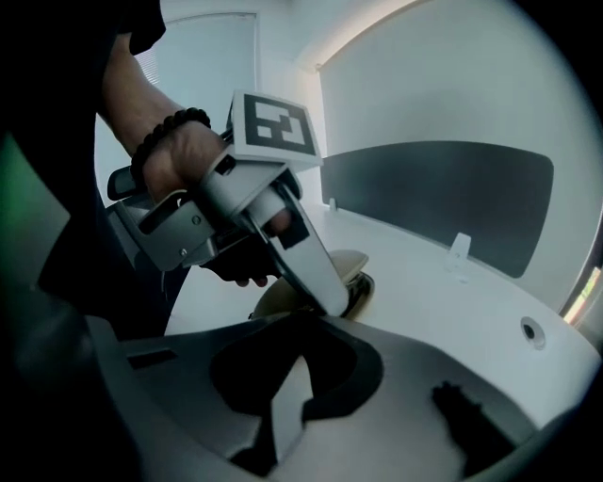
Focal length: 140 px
Input: From the viewpoint of this shot, is the spot at pixel (189, 303) under 20 in away?
Output: Yes.
Input: How far back from the spot at pixel (304, 166) is the spot at pixel (416, 148) along the optical axis? Answer in inches.
Output: Looks like 5.4 in.
Input: I need the actual distance from the spot at pixel (304, 166) to the spot at pixel (189, 303), not the on-screen one. Answer in inches.
Output: About 11.3 in apart.
Input: what is distance between the spot at pixel (416, 148) and the spot at pixel (400, 144)
Answer in inches.
Output: The distance is about 1.9 in.
Input: For this image, determine the depth of the spot at pixel (400, 144). Answer in inches.
Output: 11.3 in from the camera.
Input: Looking at this photo, what's the depth of the spot at pixel (400, 327)? Answer in inches.
Output: It's roughly 5.7 in from the lens.
